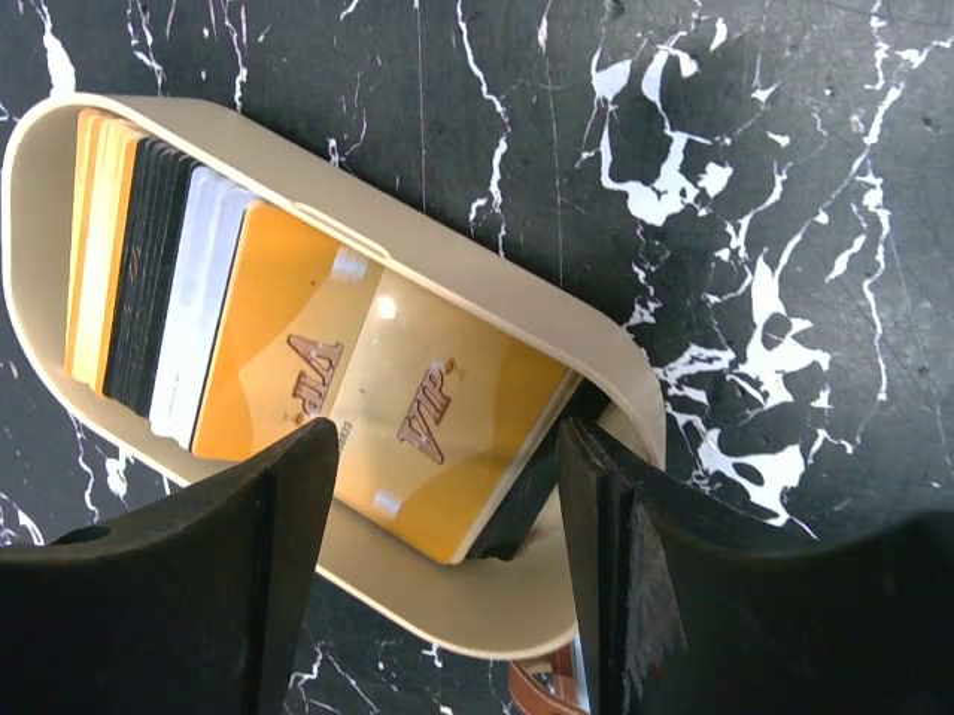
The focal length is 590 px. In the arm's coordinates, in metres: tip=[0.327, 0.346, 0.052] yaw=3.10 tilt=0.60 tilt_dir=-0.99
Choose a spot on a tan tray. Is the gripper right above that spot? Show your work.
Tan tray: at (485, 609)
Where the gripper would land: (460, 412)
Offset right in the image ≈ 0.011 m
Offset up in the image ≈ -0.061 m
Image right, in the arm's axes = (cos(yaw), sin(yaw)) = (cos(3.10), sin(3.10)) = (-0.999, 0.042)
Image up, in the arm's axes = (-sin(yaw), cos(yaw)) = (-0.042, -0.999)
Move = offset right × image right + offset up × image up = 0.011 × (-0.999, 0.042) + (-0.061) × (-0.042, -0.999) = (-0.008, 0.061) m
Target = tip + move = (0.327, 0.346) + (-0.008, 0.061) = (0.319, 0.407) m
Distance to move = √((-0.008)² + 0.061²) = 0.062 m
Lined up (within 0.02 m)? 0.062 ≥ 0.02, so no
